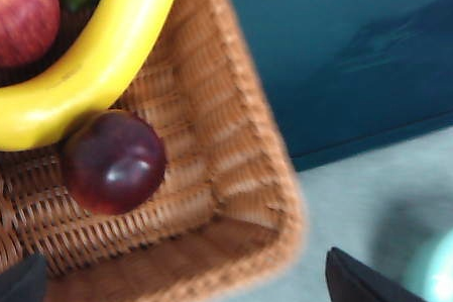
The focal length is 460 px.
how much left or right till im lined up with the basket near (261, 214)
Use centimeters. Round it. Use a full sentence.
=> The sideways correction needed to align the end effector with the basket near (261, 214) is 4 cm right.
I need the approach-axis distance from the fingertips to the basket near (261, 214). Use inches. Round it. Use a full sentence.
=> In the pointing direction, the distance still to close between the jaws and the basket near (261, 214) is 6 in.
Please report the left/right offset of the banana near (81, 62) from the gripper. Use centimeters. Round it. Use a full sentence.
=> The left/right gap between the gripper fingers and the banana near (81, 62) measures 7 cm left.
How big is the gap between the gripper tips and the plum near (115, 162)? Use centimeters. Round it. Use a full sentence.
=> The plum near (115, 162) sits 13 cm from the gripper's fingertips.
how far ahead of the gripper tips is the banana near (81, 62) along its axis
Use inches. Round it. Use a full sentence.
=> Counting only the direction the gripper points, the banana near (81, 62) is ahead of the jaw tips by 7 in.
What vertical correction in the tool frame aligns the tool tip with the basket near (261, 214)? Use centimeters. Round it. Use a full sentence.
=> The up/down offset of the basket near (261, 214) from the tool axis, in the gripper frame, is 6 cm down.
